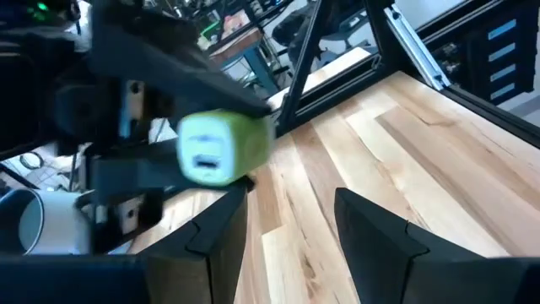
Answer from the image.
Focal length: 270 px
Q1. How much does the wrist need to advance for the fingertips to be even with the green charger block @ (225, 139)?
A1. 0.8 cm.

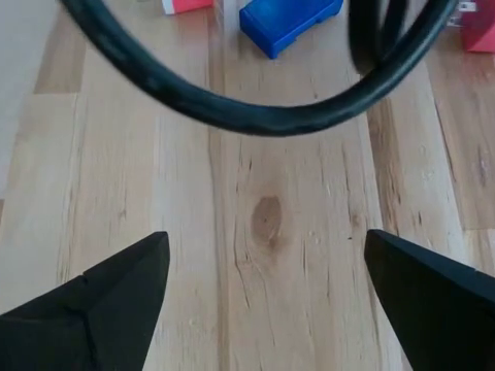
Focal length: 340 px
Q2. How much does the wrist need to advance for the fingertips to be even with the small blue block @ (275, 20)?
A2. 13.7 cm.

